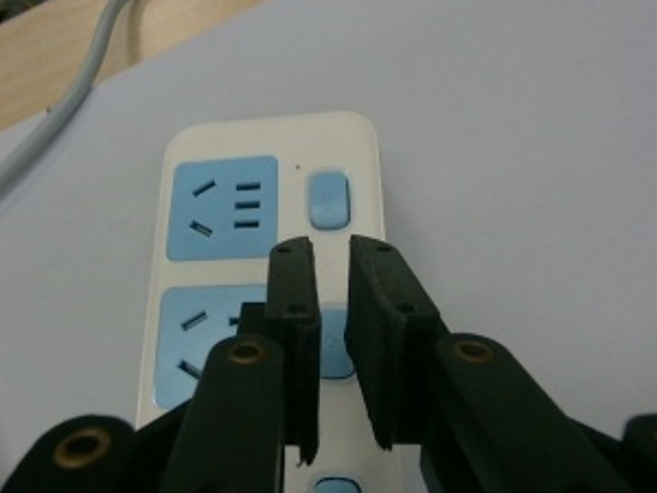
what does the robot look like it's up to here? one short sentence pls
The gripper is positioned over a power strip, possibly to press one of its switches.
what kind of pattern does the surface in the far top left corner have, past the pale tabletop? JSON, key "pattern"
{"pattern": "wood grain"}
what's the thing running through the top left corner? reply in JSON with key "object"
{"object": "grey cable"}
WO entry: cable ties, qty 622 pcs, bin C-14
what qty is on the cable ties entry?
622 pcs
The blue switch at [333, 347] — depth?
That's 127 mm.
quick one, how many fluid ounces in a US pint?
16 fl oz
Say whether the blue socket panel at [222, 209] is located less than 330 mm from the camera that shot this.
yes
